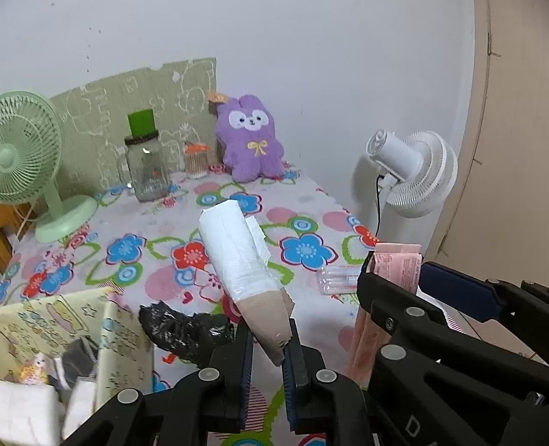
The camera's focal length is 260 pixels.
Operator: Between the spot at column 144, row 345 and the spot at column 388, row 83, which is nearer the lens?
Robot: The spot at column 144, row 345
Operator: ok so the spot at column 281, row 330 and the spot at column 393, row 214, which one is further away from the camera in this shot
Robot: The spot at column 393, row 214
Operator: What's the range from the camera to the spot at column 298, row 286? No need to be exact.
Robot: 0.32 meters
